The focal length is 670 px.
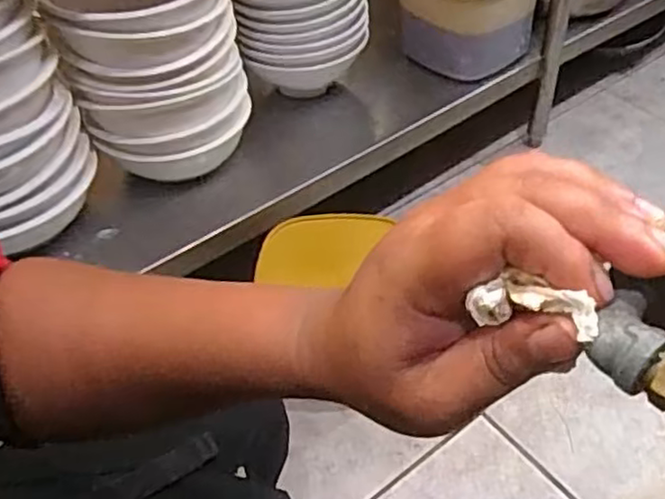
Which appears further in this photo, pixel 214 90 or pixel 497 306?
pixel 214 90

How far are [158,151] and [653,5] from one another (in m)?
1.080

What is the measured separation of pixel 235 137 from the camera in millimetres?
982

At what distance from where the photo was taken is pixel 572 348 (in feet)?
0.644

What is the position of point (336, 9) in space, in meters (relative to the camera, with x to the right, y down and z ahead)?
(0.010, -0.356, 1.024)

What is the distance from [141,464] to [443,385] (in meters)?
0.409

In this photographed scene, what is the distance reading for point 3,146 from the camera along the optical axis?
2.569 ft

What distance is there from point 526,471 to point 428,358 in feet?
2.386

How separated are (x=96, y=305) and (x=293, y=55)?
800 mm

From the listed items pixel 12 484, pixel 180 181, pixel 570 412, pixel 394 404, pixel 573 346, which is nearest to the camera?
pixel 573 346

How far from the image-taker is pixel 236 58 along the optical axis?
944mm

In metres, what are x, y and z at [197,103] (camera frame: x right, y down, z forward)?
(-0.171, -0.188, 0.905)

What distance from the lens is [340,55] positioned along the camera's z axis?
1085 millimetres

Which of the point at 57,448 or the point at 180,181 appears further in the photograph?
the point at 180,181

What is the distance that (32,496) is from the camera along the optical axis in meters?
0.511

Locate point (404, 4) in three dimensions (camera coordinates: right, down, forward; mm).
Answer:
(125, -414, 1149)

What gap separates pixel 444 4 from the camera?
1.114 metres

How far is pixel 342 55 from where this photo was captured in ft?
3.552

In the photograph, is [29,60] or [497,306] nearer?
[497,306]

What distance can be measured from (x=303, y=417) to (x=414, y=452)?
0.166 meters

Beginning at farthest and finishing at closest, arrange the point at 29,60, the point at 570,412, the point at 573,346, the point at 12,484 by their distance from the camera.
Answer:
the point at 570,412 > the point at 29,60 > the point at 12,484 > the point at 573,346

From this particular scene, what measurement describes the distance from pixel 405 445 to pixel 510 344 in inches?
28.84

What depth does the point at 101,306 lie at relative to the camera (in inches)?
13.50
